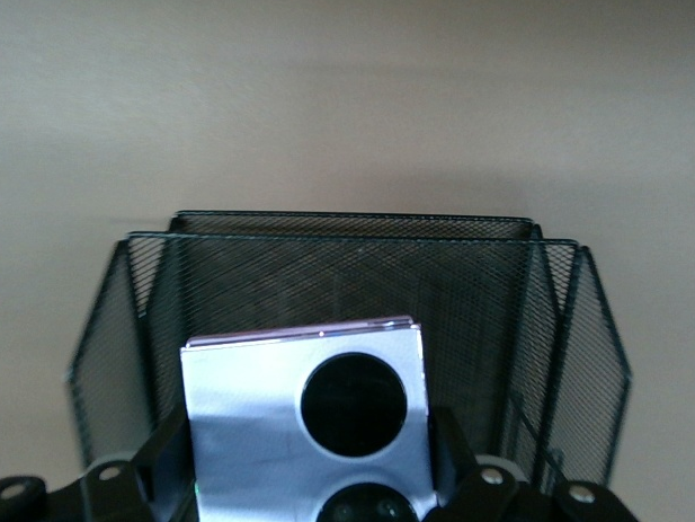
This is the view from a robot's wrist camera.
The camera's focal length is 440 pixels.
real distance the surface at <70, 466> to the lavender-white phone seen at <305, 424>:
31.1 cm.
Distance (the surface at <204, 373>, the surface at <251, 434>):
2.4 cm.
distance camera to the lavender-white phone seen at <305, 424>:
13.6 cm.
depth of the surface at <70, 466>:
34.1 cm.
